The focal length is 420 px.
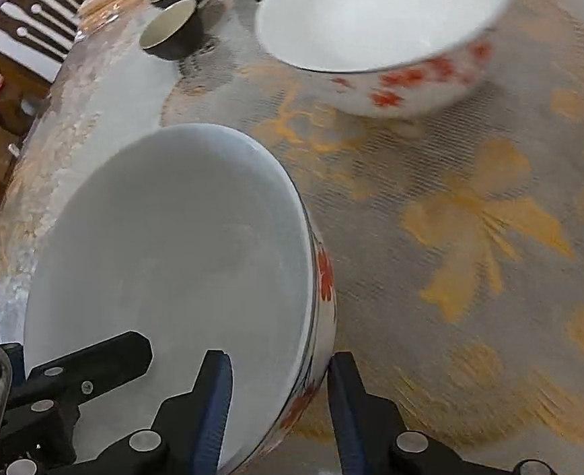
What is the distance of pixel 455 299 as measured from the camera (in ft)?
0.530

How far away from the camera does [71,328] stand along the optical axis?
154 millimetres

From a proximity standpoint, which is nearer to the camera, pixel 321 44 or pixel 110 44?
pixel 321 44

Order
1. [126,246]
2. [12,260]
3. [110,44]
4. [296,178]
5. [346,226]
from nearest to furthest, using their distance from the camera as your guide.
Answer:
[126,246] → [346,226] → [296,178] → [12,260] → [110,44]

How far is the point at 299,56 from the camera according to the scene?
0.186 metres

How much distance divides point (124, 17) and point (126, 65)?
5.25 inches

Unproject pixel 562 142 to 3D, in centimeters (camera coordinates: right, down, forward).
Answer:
(13.0, -4.7, 16.5)

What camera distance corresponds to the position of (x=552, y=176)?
6.36 inches

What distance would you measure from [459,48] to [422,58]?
0.052 ft

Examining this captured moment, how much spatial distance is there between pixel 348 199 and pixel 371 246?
0.029 meters

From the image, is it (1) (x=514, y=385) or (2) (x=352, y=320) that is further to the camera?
(2) (x=352, y=320)

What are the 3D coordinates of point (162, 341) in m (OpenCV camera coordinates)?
(-0.055, 0.044, 0.167)

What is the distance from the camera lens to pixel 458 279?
0.164 metres

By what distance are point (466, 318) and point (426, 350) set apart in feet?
0.070

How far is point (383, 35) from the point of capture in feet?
0.698

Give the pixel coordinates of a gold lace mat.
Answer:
[517,234]

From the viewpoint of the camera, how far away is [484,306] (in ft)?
0.508

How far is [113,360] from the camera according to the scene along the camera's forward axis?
0.143 meters
